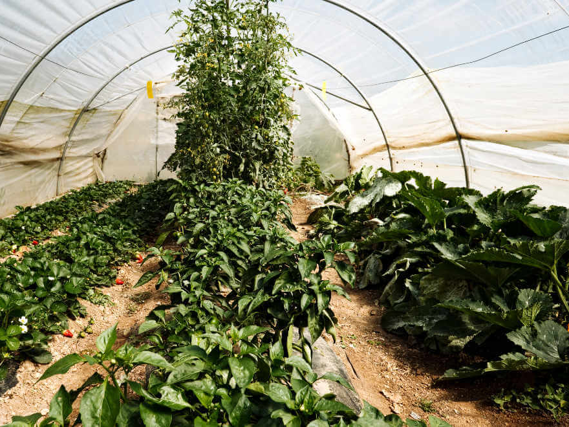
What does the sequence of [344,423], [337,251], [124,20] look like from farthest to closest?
[124,20] → [337,251] → [344,423]

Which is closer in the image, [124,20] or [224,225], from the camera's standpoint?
[224,225]

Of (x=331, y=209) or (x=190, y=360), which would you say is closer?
(x=190, y=360)

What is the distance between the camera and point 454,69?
5.40 meters

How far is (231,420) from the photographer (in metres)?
1.32

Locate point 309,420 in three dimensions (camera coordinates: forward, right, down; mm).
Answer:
(1376, 76, 695)

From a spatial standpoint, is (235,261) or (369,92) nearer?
(235,261)

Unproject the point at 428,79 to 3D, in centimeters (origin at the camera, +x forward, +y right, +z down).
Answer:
(589, 194, -185)

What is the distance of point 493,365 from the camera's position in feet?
8.11

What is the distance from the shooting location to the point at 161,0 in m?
5.83

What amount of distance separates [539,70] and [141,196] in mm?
5690

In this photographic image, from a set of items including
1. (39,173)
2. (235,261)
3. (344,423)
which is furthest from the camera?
(39,173)

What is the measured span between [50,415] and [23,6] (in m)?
4.44

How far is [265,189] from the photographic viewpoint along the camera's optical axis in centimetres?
529

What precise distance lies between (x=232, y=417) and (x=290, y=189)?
7.54m

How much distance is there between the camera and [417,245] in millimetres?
3791

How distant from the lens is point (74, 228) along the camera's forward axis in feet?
15.6

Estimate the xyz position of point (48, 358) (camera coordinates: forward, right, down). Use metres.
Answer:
(2.61, -1.64, 1.01)

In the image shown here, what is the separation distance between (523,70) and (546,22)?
1.81ft

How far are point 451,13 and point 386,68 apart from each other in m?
1.75

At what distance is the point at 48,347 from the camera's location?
9.20 feet

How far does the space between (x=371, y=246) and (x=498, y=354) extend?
1967mm

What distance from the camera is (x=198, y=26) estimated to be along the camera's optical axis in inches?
193
